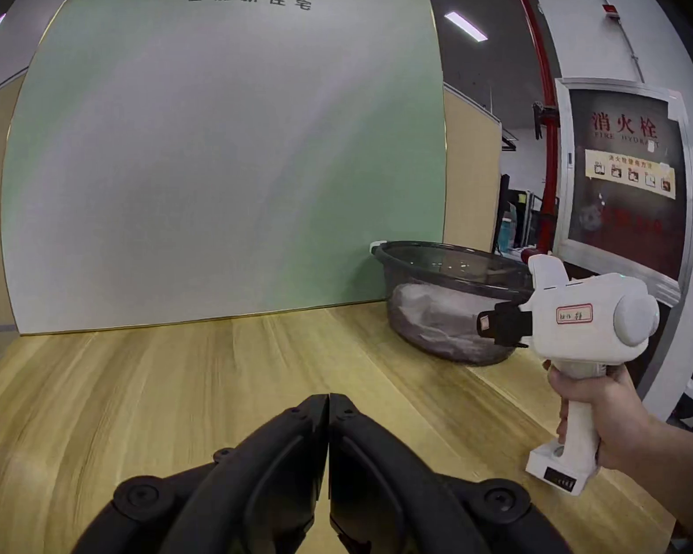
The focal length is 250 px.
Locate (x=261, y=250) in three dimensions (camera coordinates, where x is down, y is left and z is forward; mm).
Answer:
(-53, 167, 470)

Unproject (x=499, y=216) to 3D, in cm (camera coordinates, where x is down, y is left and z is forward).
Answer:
(-32.0, -79.6, 113.1)

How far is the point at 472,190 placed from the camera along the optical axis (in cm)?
77.0

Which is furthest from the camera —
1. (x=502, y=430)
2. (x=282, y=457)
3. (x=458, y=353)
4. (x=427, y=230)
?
(x=427, y=230)

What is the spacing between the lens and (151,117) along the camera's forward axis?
11.93 inches

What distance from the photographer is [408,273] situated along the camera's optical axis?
0.393m

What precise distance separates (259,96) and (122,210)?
0.341 meters

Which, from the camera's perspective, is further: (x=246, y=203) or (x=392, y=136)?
(x=392, y=136)

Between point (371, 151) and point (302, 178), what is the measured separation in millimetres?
180

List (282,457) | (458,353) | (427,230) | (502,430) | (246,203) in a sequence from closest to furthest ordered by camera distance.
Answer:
(282,457) → (502,430) → (458,353) → (246,203) → (427,230)

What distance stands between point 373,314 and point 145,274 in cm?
48.0

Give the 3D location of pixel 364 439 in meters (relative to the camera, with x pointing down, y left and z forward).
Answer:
(0.052, -0.007, 0.070)

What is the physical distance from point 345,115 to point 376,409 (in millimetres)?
557

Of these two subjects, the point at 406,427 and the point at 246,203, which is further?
the point at 246,203

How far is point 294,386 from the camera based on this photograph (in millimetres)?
306

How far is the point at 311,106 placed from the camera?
0.443 m

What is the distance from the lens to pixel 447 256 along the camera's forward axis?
25.24 inches

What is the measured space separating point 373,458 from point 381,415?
0.787ft

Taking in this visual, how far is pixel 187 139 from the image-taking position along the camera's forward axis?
35.1cm

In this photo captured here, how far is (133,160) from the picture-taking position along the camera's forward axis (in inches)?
12.18

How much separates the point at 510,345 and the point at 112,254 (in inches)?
25.14

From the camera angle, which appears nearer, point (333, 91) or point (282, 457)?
point (282, 457)

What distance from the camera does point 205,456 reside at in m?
0.178
